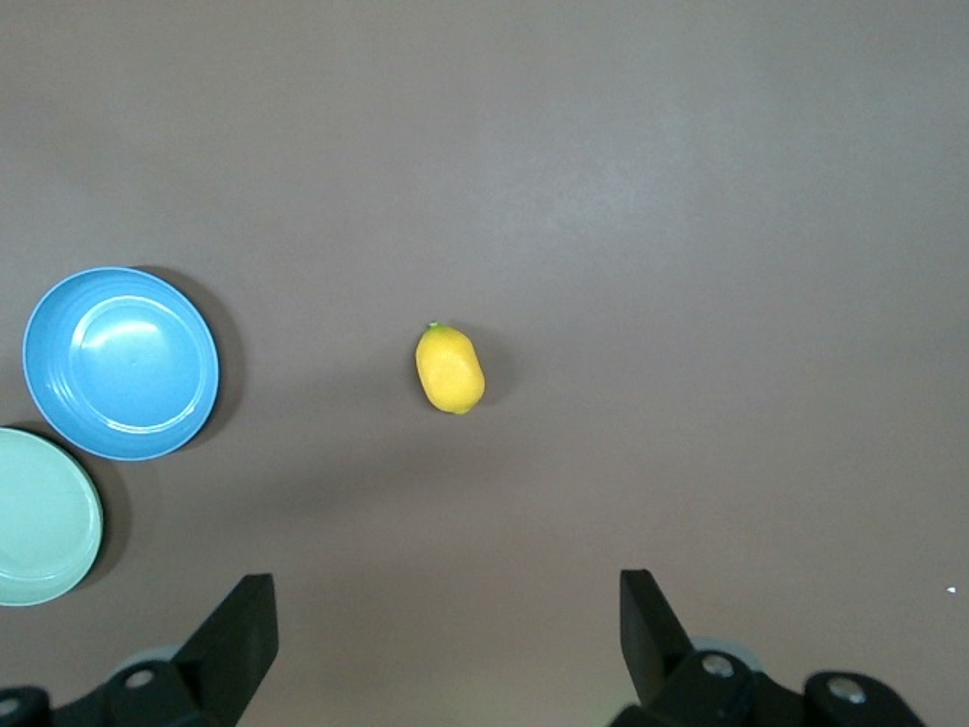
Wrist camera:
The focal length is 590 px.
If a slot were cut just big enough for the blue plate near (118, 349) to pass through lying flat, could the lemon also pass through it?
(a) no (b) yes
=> (b) yes
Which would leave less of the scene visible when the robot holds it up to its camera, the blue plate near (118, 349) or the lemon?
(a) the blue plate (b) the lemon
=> (a) the blue plate
